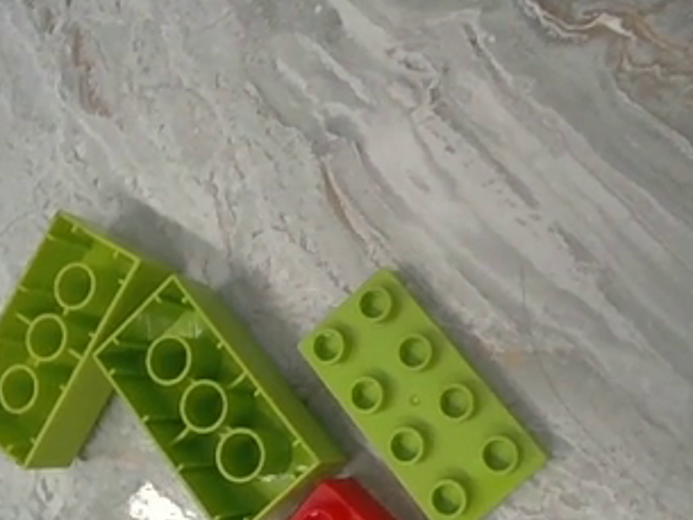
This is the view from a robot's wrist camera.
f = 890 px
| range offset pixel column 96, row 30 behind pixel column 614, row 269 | 7 cm. |
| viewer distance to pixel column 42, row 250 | 25 cm. |
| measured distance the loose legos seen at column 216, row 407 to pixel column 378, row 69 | 10 cm. |
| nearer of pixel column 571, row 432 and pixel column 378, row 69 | Pixel column 571, row 432. |
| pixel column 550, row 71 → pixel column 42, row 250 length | 15 cm. |
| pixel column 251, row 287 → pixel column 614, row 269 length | 10 cm. |
